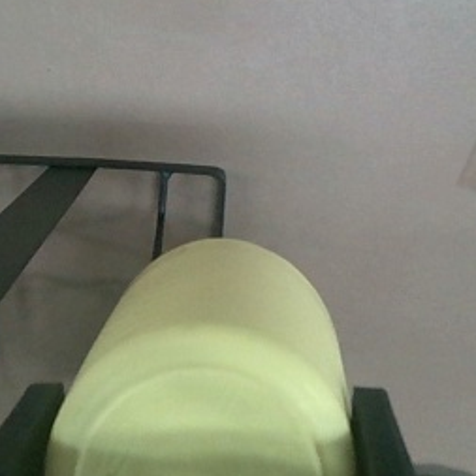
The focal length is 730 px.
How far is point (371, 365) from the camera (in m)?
0.342
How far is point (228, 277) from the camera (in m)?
0.169
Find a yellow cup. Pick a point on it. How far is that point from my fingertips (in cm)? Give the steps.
Where the fingertips would meet: pixel (212, 422), depth ~ 16.4 cm
Yellow cup: pixel (200, 456), depth ~ 13.0 cm
Forward = object depth - fingertip depth = 13.0 - 16.4 = -3.4 cm
Right of the fingertips ~ 0.0 cm
Down from the fingertips ~ -0.6 cm
Straight-line distance = sqrt(forward**2 + right**2 + down**2) = sqrt((-3.4)**2 + 0.0**2 + (-0.6)**2) = 3.5 cm
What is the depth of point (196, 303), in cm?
15.0
